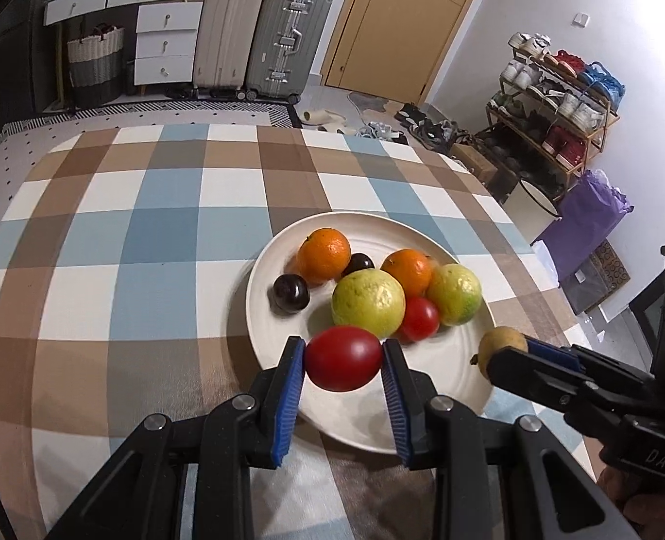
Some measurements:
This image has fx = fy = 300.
**Depth order question: does the spot at pixel 237,48 come after the small red tomato located at 419,318 going away from the camera?
A) No
B) Yes**
B)

**How much more depth does the shoe rack located at 560,96 have than the cream plate located at 264,324?
A) 574 mm
B) 852 mm**
B)

**the camera and the spot at pixel 290,95 more than 800 mm apart?
A) No
B) Yes**
B)

**is the spot at pixel 235,154 closer than 820 mm to the camera
A) No
B) Yes**
B)

**Measure how far the cream plate located at 264,324 and the shoe rack located at 560,96 are from each other.
A) 1042 mm
B) 1850 mm**
B)

**I need the actual distance from the small red tomato located at 419,318 to the spot at pixel 572,233, not the on-screen one.
A) 350 mm
B) 727 mm
C) 1510 mm
D) 3136 mm**
C)

